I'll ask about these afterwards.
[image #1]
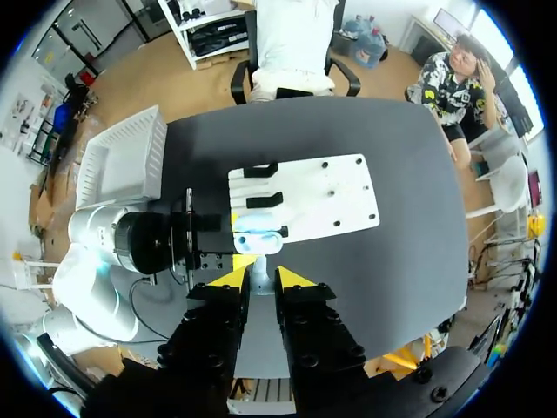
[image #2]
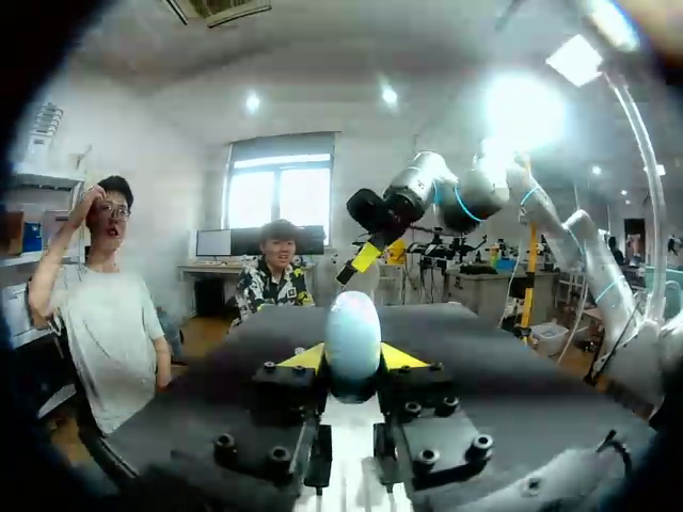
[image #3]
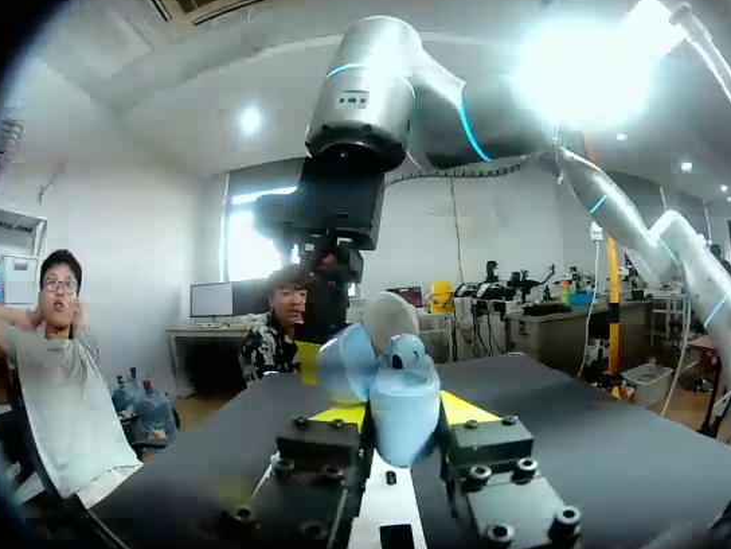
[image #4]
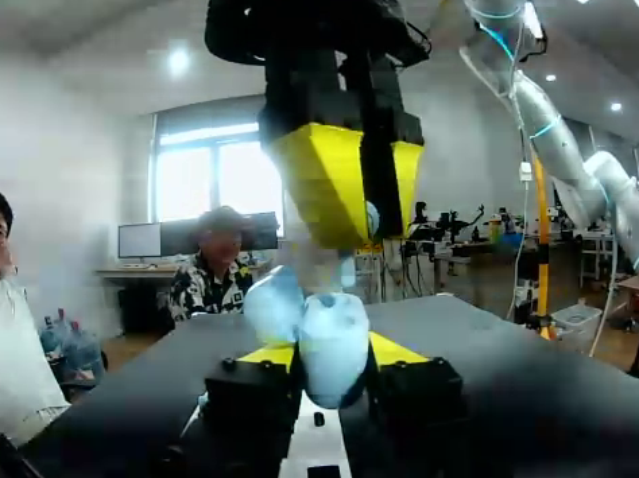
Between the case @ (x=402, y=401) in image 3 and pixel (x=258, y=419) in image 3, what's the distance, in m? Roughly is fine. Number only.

0.42

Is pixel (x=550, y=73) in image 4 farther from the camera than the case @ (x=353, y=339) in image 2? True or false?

true

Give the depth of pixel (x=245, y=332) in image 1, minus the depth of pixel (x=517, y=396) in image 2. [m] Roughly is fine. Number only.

0.10

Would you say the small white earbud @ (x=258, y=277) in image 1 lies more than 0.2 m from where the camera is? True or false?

false

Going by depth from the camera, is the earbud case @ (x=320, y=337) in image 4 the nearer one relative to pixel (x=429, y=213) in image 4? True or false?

true

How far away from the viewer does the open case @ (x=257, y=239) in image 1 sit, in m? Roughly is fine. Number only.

0.19

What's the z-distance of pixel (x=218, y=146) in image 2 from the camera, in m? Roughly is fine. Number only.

2.60

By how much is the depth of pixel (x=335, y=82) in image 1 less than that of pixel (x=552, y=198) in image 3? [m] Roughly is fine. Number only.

1.23

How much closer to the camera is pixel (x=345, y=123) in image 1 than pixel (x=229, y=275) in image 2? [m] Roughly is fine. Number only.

2.17

